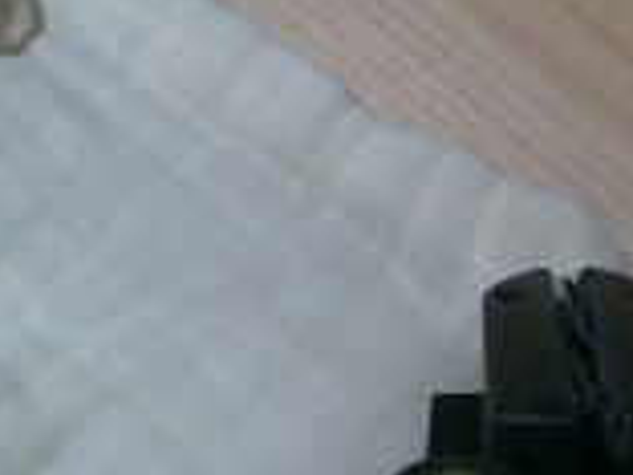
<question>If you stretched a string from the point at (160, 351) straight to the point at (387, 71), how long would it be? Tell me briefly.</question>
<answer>distance from the point at (160, 351) to the point at (387, 71) is roughly 53 millimeters</answer>
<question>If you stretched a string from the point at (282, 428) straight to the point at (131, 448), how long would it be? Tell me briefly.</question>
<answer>distance from the point at (282, 428) to the point at (131, 448) is roughly 18 millimeters</answer>
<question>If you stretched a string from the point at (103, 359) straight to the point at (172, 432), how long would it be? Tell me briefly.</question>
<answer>distance from the point at (103, 359) to the point at (172, 432) is roughly 14 millimeters</answer>
